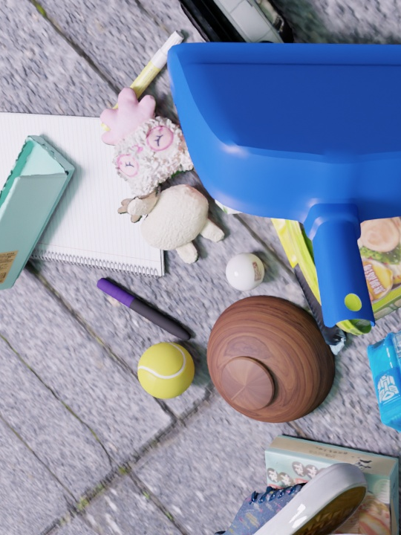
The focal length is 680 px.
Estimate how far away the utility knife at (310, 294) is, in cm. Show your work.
Opposite edges: (274, 218), (342, 349)
Real size across the view: about 15.0 cm
Size in pixels = sqrt((342 - 274)^2 + (349 - 218)^2) = 148 px
Depth = focal length * real size / size in pixels = 680 * 15.0 / 148 = 68.9 cm
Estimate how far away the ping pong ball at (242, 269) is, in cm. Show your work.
Opposite edges: (225, 272), (265, 272)
Real size across the view: about 4.2 cm
Size in pixels = 265 - 225 = 40 px
Depth = focal length * real size / size in pixels = 680 * 4.2 / 40 = 71.4 cm
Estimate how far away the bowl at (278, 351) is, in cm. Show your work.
Opposite edges: (207, 358), (334, 359)
Real size across the view: about 13.6 cm
Size in pixels = sqrt((334 - 207)^2 + (359 - 358)^2) = 127 px
Depth = focal length * real size / size in pixels = 680 * 13.6 / 127 = 72.8 cm
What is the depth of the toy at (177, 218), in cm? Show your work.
Opposite edges: (129, 198), (192, 263)
Real size across the view: about 9.5 cm
Size in pixels = sqrt((192 - 129)^2 + (263 - 198)^2) = 91 px
Depth = focal length * real size / size in pixels = 680 * 9.5 / 91 = 71.0 cm
